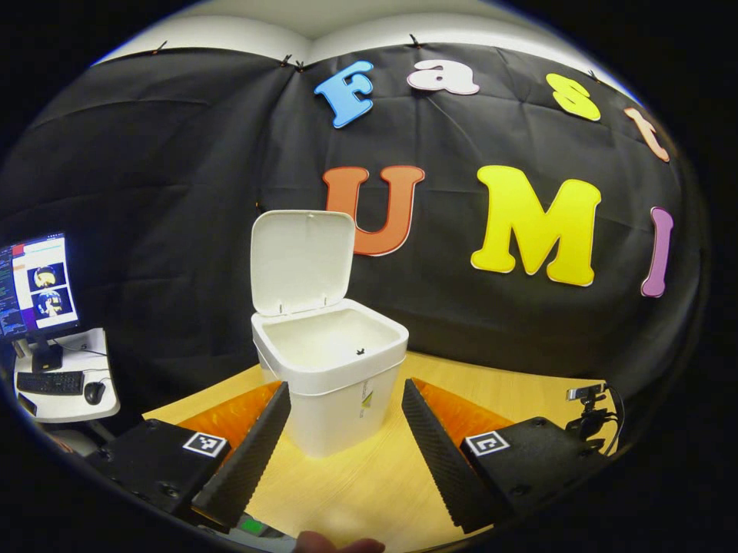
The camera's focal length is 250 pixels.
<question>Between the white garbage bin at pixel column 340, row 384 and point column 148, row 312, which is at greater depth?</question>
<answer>point column 148, row 312</answer>
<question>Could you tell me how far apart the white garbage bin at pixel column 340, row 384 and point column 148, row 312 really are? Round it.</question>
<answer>31 inches</answer>
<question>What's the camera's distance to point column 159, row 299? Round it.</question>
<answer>24 inches</answer>
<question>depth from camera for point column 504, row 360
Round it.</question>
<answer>24 inches</answer>
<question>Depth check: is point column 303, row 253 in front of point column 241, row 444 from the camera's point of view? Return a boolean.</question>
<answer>false</answer>
